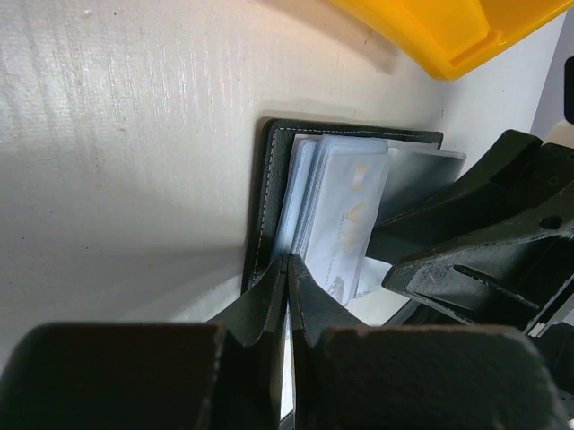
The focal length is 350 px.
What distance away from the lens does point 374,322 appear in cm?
28.4

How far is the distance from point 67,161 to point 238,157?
0.056m

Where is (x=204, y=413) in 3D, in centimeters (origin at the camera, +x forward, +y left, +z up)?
(3.1, 0.7, -1.7)

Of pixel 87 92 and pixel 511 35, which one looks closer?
pixel 87 92

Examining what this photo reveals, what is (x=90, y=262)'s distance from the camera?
3.98 inches

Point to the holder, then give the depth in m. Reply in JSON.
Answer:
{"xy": [265, 197], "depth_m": 0.140}

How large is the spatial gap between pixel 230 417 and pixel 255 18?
117 millimetres

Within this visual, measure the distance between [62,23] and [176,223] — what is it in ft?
0.202

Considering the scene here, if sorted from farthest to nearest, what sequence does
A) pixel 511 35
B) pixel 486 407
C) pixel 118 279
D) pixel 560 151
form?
pixel 560 151 → pixel 511 35 → pixel 118 279 → pixel 486 407

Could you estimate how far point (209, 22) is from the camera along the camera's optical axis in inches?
4.15

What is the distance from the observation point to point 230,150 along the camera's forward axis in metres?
0.126

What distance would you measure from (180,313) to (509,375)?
0.389ft

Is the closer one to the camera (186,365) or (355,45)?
(186,365)

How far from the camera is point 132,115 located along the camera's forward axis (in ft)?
0.320

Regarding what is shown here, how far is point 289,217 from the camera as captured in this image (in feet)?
0.475

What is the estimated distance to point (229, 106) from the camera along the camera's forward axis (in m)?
0.120

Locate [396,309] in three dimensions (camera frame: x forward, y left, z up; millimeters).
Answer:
(318, -100, -81)

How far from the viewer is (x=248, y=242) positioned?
148 millimetres
